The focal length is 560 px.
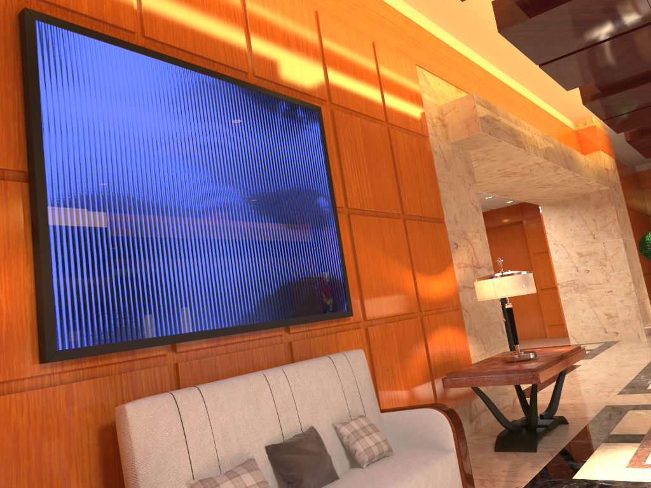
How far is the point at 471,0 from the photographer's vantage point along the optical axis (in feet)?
19.4

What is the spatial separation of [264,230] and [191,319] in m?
0.74

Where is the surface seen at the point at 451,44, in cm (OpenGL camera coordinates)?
(147, 206, -657)

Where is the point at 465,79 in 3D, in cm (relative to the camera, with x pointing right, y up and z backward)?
(164, 166, -660)

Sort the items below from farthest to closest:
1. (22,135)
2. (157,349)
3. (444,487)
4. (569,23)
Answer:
1. (569,23)
2. (444,487)
3. (157,349)
4. (22,135)

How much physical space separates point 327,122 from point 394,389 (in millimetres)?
1946

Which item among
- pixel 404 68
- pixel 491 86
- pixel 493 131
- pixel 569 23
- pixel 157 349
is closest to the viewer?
pixel 157 349

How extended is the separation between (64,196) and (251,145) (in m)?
1.21

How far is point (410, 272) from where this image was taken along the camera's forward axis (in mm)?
4505

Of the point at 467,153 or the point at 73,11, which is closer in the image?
the point at 73,11

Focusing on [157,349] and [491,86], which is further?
[491,86]

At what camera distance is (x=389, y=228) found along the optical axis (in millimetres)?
4401

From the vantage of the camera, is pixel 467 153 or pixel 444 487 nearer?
pixel 444 487

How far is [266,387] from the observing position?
2.64 metres

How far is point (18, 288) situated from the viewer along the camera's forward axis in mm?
2124

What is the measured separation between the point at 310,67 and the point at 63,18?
1.85 meters

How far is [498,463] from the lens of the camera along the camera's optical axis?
12.7 feet

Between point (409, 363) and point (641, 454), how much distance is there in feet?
5.16

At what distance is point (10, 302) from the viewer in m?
2.09

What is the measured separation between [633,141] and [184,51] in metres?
8.65

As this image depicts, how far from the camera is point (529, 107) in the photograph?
339 inches

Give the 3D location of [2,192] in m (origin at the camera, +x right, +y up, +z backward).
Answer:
(-1.24, 0.11, -2.16)

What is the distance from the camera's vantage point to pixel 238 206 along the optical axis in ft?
10.1
